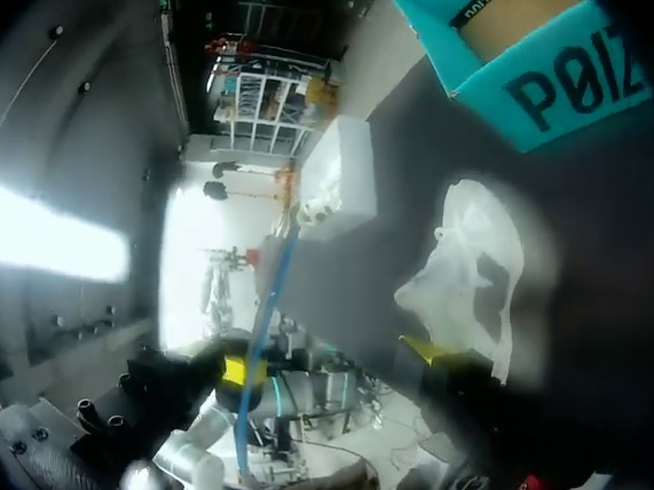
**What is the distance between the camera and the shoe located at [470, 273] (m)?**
about 0.232 meters

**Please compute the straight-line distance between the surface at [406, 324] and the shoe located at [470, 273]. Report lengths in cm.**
about 24.7 centimeters

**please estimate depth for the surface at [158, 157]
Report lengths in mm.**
about 3912 millimeters

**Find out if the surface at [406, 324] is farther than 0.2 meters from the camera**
yes

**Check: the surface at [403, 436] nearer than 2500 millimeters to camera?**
yes

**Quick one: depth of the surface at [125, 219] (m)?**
about 3.145 meters

